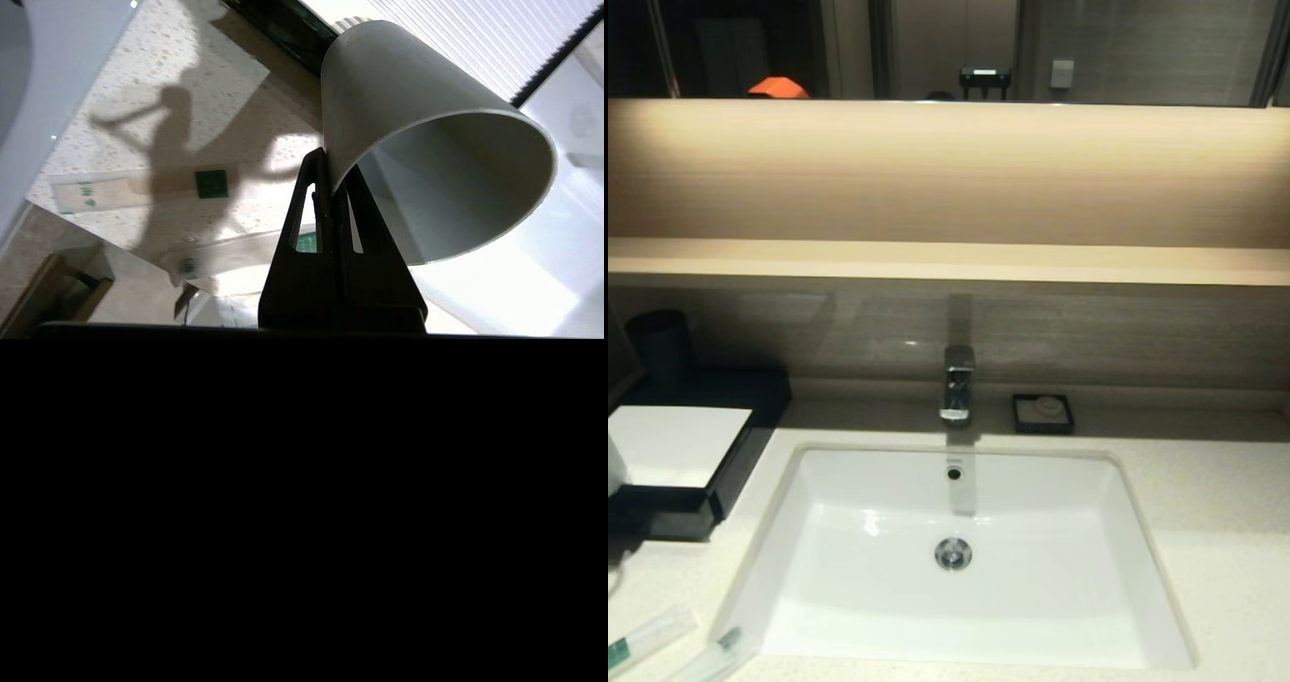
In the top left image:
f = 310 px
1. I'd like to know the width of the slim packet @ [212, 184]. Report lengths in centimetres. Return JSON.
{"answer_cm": 3.5}
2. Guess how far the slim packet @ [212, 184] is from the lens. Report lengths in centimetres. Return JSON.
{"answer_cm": 29.3}
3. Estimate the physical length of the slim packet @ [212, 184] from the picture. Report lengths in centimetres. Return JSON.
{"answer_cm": 17.2}
